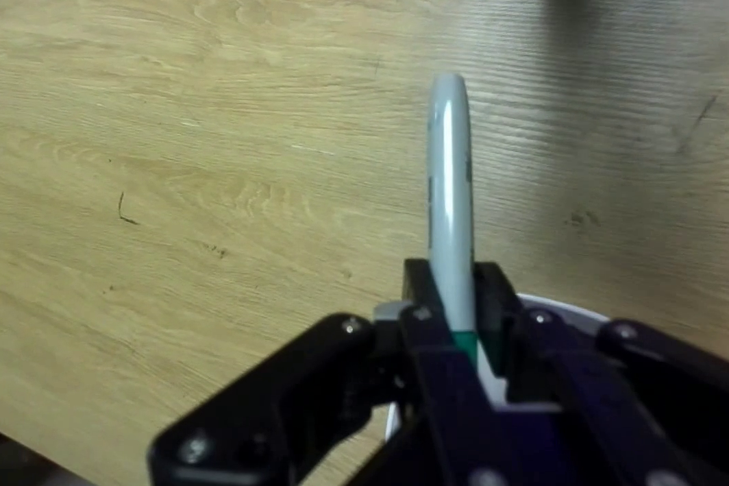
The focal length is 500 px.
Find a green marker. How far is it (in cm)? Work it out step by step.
Position in the image: (450, 199)
Edge pixels: (428, 204), (472, 203)
Span in the image = sqrt((472 - 428)**2 + (204 - 203)**2) = 44 px
Actual span ~ 1.4 cm
Depth = focal length * actual span / span in the image = 500 * 1.4 / 44 = 15.9 cm
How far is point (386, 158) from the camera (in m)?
0.408
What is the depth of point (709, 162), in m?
0.333
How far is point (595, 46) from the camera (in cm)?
36.0
